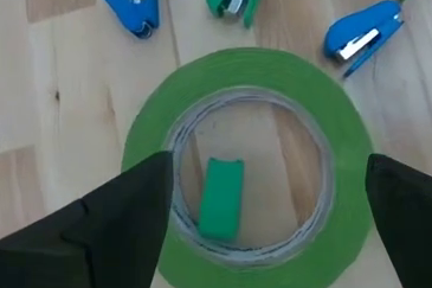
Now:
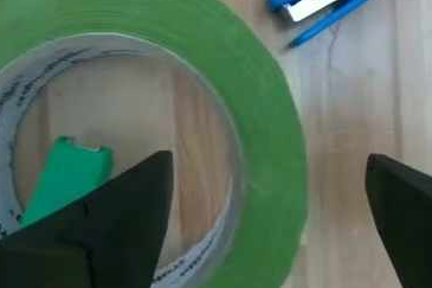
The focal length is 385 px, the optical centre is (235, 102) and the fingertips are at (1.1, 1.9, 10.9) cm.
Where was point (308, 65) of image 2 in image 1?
[360, 86]
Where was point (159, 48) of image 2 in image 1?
[266, 90]
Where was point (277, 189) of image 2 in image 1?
[357, 166]
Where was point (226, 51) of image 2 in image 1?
[308, 85]
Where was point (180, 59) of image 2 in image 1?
[280, 95]
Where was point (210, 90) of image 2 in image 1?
[302, 110]
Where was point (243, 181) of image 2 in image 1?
[333, 164]
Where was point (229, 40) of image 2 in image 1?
[308, 79]
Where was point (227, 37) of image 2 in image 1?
[307, 77]
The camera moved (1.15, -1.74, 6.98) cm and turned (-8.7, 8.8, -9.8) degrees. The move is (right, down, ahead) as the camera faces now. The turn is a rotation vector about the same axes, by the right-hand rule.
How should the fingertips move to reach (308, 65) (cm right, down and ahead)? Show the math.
Same point in image 1: (360, 86)
Lens distortion: small
Without the rotation = (360, 86) rotated by (8.7, -8.8, 9.8) degrees = (304, 45)
Disparity in y = 45 - 65 = -20 px
Pixels from centre = 45 - 102 = -57 px
Depth = (focal length * move down - pixels from centre * move ahead) / disparity = (385 * (-1.74) - (-57) * 6.98) / (-20) = (-669.9 - (-397.86)) / (-20) = -272.04 / (-20) = 13.6 cm
Right of the camera = (x - centre x) * depth / focal length = (308 - 235) * 13.6 / 385 = 2.6 cm
Down from the camera = (y - centre y) * depth / focal length = (65 - 102) * 13.6 / 385 = -1.3 cm
From the fingertips = (right, down, depth) - fingertips = (2.6, -1.3, 13.6) - (1.1, 1.9, 10.9) = (1.5, -3.2, 2.7) cm
If I closed now, would that point be between the fingertips? no
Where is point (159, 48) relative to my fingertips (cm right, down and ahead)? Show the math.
Same point in image 1: (266, 90)
Lens distortion: small
Without the rotation = (266, 90) rotated by (8.7, -8.8, 9.8) degrees = (214, 31)
Disparity in x = 214 - 159 = 55 px
Pixels from centre = 214 - 235 = -21 px
Depth = (focal length * move right - pixels from centre * move ahead) / disparity = (385 * 1.15 - (-21) * 6.98) / 55 = (442.75 - (-146.58)) / 55 = 589.33 / 55 = 10.7 cm
Right of the camera = (x - centre x) * depth / focal length = (159 - 235) * 10.7 / 385 = -2.1 cm
Down from the camera = (y - centre y) * depth / focal length = (48 - 102) * 10.7 / 385 = -1.5 cm
From the fingertips = (right, down, depth) - fingertips = (-2.1, -1.5, 10.7) - (1.1, 1.9, 10.9) = (-3.2, -3.4, -0.2) cm
If I closed now, would that point be between the fingertips? no
